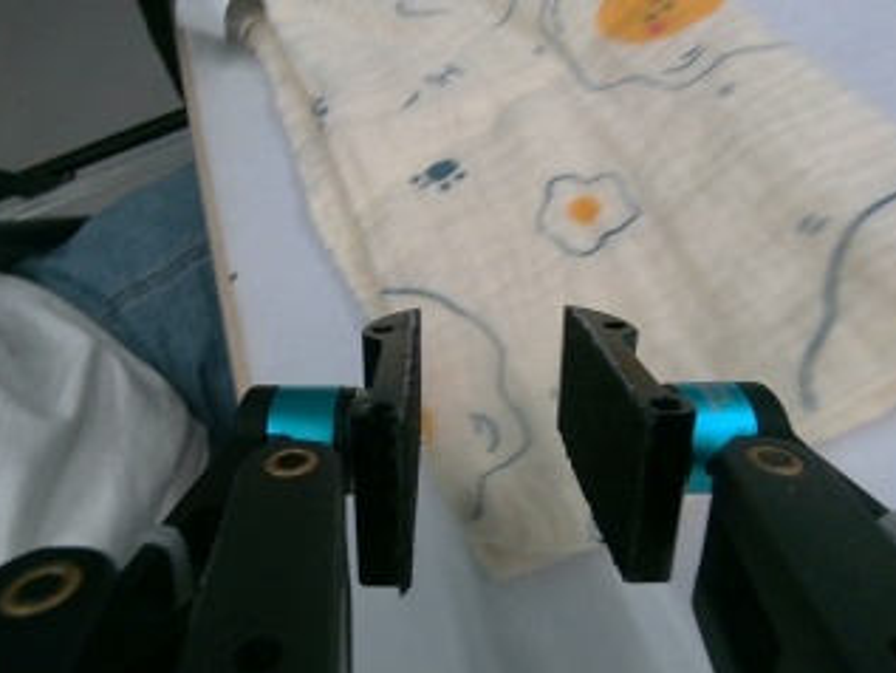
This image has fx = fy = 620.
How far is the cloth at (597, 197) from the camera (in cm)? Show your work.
True span ≈ 15.3 cm
Opposite edges: (364, 302), (841, 88)
Span in the image = √((841 − 364)² + (302 − 88)²) = 523 px
Depth = focal length × true span / span in the image = 620 × 15.3 / 523 = 18.1 cm
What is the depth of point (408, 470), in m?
0.077
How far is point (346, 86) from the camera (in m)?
0.241
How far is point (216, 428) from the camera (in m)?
0.304
